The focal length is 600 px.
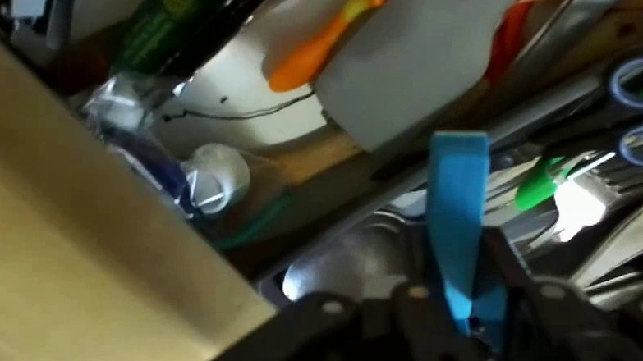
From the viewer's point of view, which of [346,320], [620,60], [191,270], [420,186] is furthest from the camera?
[420,186]

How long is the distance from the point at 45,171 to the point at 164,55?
0.181 meters

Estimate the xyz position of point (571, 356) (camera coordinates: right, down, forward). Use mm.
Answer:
(41, 29, 96)

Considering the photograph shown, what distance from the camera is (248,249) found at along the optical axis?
12.90 inches

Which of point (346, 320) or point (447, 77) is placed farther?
point (447, 77)

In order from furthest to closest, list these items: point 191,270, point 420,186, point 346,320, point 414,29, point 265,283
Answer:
point 265,283, point 420,186, point 414,29, point 191,270, point 346,320

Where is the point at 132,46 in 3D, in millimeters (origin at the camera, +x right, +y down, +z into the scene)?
(-89, -63, 291)

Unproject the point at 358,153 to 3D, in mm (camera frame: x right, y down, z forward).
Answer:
(19, -14, 306)

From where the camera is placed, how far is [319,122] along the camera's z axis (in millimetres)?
310

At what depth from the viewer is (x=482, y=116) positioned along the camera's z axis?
0.895ft

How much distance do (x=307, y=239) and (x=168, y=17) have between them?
0.124 meters

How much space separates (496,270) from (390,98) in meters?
0.153

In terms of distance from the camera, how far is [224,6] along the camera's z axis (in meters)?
0.274

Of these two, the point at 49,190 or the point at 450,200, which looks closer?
the point at 49,190

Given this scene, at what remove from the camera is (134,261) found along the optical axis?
5.00 inches

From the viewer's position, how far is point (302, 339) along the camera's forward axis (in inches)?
4.26

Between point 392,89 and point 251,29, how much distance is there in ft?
0.236

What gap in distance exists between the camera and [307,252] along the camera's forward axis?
0.304m

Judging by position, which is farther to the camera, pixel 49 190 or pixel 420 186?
pixel 420 186

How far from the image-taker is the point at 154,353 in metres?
0.137

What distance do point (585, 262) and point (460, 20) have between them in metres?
0.148

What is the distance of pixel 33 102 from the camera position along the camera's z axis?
0.124 metres
